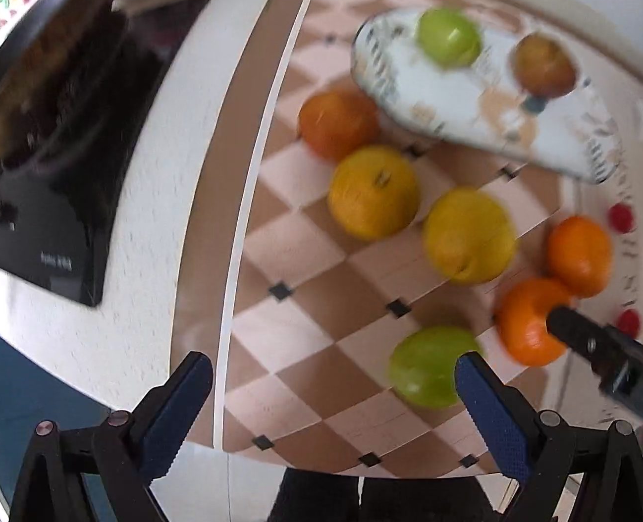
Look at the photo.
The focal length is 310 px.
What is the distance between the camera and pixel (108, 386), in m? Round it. 0.21 metres
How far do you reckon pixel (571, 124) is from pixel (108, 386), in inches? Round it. 20 inches
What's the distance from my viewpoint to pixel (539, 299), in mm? 155 millimetres
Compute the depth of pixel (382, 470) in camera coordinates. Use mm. 189 millimetres
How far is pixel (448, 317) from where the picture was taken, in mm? 199 millimetres
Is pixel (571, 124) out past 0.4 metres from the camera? no
